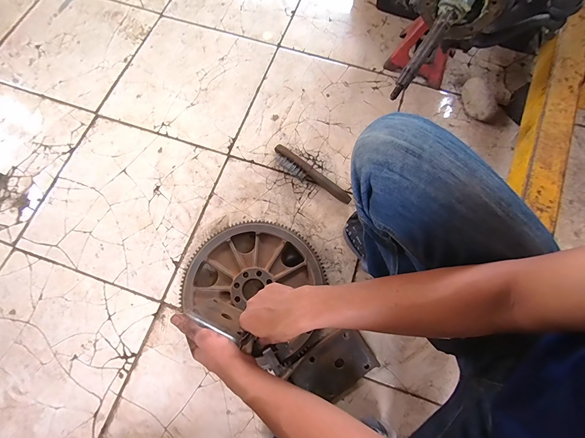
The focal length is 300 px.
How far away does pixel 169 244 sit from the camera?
723mm

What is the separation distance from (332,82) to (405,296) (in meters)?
0.740

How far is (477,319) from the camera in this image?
0.961 ft

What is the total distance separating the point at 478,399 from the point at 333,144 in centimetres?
62.7

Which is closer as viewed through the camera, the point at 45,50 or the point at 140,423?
the point at 140,423

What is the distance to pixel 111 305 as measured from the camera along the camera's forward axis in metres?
0.682

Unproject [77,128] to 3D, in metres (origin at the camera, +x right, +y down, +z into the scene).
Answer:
(-0.591, -0.249, 0.814)

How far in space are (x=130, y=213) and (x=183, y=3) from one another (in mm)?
710

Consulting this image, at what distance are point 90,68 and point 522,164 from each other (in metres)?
1.160

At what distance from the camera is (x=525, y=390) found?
1.041ft

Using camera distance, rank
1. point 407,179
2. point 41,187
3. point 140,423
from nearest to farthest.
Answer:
point 407,179 → point 140,423 → point 41,187

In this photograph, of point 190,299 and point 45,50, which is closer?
point 190,299

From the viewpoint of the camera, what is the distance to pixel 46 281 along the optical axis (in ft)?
2.281

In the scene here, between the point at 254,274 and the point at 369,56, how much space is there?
2.407 ft

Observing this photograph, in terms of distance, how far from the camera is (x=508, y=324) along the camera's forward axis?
286mm

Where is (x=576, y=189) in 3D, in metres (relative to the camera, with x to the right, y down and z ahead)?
(0.728, -0.076, 0.756)

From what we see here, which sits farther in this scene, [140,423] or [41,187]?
[41,187]

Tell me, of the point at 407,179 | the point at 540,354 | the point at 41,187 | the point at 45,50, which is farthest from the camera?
the point at 45,50

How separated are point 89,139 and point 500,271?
0.955 metres

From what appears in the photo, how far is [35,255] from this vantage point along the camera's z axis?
715mm

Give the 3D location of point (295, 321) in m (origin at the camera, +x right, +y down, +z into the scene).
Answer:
(0.003, 0.121, 0.346)

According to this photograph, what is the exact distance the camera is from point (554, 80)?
663mm

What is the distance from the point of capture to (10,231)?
2.407 ft
